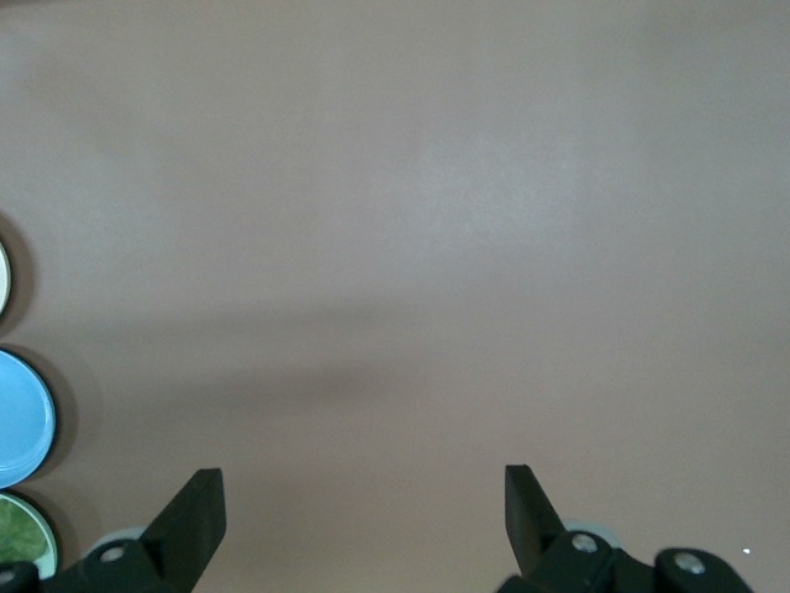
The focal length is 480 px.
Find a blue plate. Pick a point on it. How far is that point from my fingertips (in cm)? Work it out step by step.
Where the fingertips would meet: at (366, 472), depth ≈ 16.4 cm
Blue plate: at (26, 400), depth ≈ 64.7 cm
Ahead = object depth − fingertip depth = 64.7 − 16.4 = 48.3 cm
Right of the fingertips ≈ -49.7 cm
Down from the fingertips ≈ 8.0 cm
Distance = √(ahead² + right² + down²) = √(48.3² + (-49.7)² + 8.0²) = 69.8 cm
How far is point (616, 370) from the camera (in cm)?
63.1
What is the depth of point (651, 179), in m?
0.60
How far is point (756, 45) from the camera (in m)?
0.58
